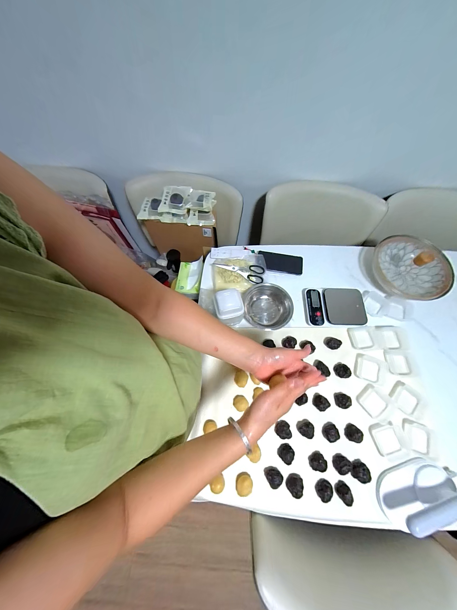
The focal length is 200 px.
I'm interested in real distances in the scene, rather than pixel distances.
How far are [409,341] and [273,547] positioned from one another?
0.650 m

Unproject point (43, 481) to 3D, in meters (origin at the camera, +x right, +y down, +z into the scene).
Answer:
(-0.165, 0.157, 0.175)

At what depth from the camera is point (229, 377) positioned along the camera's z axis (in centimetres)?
57.3

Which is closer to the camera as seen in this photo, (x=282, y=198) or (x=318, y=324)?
(x=318, y=324)

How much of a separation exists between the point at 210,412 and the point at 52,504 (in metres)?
0.379

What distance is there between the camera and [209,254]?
2.344 feet

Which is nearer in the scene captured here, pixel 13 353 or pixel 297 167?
pixel 13 353

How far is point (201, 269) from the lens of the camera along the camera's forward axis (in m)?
0.743

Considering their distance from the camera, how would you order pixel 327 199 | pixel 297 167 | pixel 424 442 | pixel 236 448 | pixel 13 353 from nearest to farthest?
pixel 13 353 < pixel 236 448 < pixel 424 442 < pixel 297 167 < pixel 327 199

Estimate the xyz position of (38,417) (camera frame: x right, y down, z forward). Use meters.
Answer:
(-0.172, 0.102, 0.179)

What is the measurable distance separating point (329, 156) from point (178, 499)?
91.6 cm

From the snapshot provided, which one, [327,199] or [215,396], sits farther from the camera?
[327,199]

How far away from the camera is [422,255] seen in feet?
1.956

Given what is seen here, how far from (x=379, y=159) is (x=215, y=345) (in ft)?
2.703

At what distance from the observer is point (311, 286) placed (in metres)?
0.667

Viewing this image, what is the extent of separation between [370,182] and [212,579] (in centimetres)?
187.5

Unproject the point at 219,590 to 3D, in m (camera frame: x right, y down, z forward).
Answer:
(-0.043, 1.334, 0.922)

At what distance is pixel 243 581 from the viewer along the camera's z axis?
928 millimetres

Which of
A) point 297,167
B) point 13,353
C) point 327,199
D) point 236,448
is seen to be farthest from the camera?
point 327,199

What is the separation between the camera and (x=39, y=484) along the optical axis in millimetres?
174

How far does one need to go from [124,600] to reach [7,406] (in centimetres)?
152.7

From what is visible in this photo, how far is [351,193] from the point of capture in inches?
28.14

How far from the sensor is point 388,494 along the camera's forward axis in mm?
473
